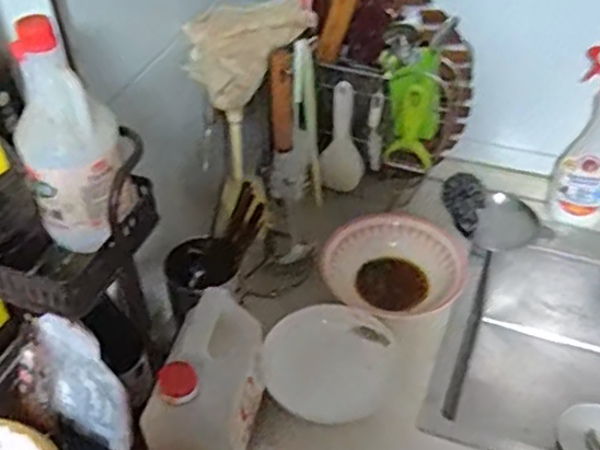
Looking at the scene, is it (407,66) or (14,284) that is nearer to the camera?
(14,284)

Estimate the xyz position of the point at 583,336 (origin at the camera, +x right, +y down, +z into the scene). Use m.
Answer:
(0.486, 0.192, 1.191)

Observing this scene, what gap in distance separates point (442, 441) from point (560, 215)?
0.472 m

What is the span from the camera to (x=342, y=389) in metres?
0.927

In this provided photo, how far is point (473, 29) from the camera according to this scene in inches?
43.78

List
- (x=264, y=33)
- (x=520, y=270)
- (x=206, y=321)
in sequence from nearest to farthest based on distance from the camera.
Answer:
(x=206, y=321) < (x=264, y=33) < (x=520, y=270)

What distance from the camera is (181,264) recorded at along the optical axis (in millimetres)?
908

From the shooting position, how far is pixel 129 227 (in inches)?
26.87

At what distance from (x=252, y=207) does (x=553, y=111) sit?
555 mm

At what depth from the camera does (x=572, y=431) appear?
41.42 inches

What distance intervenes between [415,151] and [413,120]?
0.205 ft

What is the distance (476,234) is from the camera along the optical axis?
1.145m

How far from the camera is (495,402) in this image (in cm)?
113.3

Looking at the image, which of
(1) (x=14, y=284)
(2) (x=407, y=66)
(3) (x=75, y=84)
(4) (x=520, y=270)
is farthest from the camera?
(4) (x=520, y=270)

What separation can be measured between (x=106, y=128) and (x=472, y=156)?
76.6 centimetres

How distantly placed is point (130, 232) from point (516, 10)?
711 mm

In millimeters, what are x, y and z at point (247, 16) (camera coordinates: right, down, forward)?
(-62, -249, 839)

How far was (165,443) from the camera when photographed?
69.5 centimetres

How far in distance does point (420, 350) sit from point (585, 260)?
0.376 m

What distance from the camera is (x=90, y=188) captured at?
62.7 centimetres

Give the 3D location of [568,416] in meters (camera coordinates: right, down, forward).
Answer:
(0.412, 0.294, 1.063)

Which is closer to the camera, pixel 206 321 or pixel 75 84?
pixel 75 84
